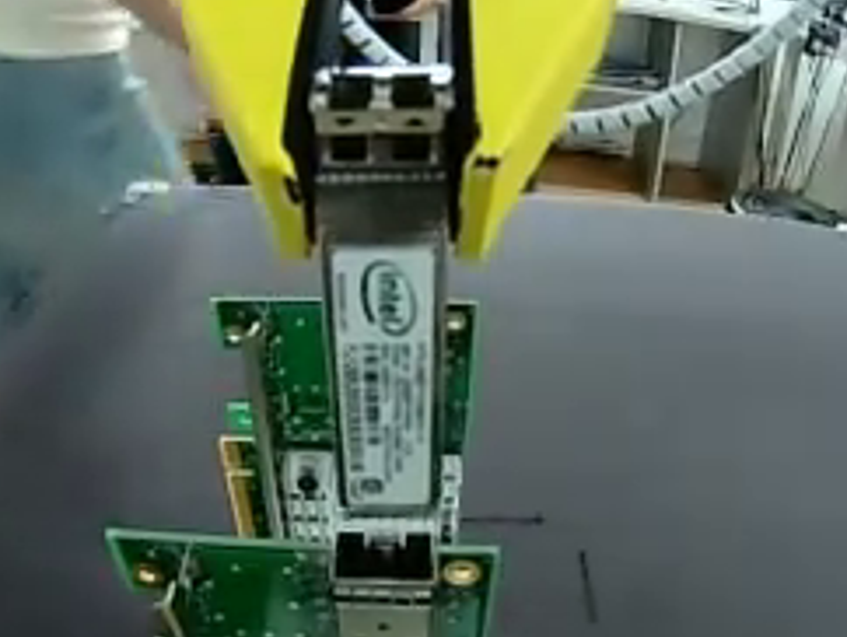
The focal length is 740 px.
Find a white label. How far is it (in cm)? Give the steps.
Location: (386, 302)
Endpoints: (334, 378), (435, 378)
Size in the image = 435 − 334 = 101 px
True size ≈ 1.5 cm
Distance from the camera = focal length × true size ÷ size in the image = 740 × 1.5 ÷ 101 = 11.0 cm
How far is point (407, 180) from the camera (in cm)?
9.6
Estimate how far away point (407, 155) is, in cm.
9.5
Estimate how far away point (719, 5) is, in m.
2.209
